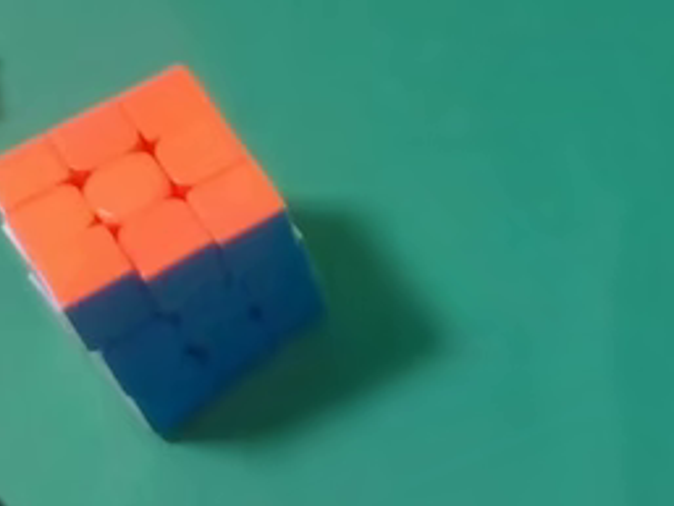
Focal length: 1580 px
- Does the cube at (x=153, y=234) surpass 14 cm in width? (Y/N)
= N.
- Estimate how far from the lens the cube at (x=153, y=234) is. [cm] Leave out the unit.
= 37.1
